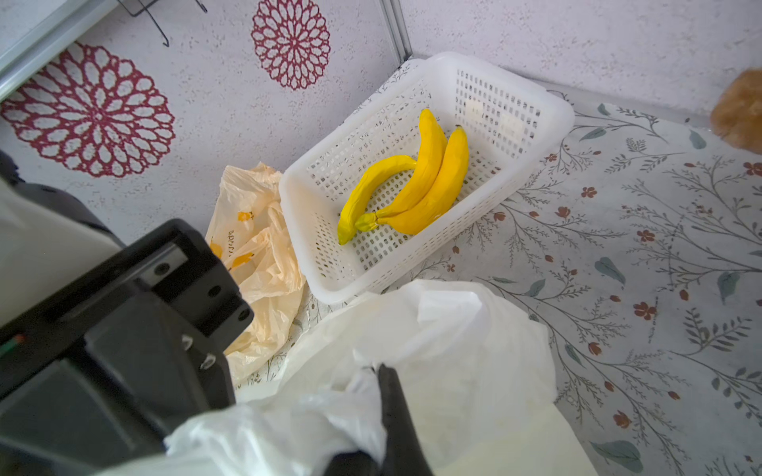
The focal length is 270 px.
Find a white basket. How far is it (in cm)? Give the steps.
Location: (532, 95)
Edge pixels: (296, 254), (524, 78)
Size in pixels = √((524 - 296)² + (254 - 78)²) = 288 px
Physical size ≈ 35.6 cm
Distance = focal length · physical size / size in pixels = 270 · 35.6 / 288 = 33.4 cm
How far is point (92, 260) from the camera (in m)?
0.110
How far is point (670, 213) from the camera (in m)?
0.296
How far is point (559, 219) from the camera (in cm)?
34.0
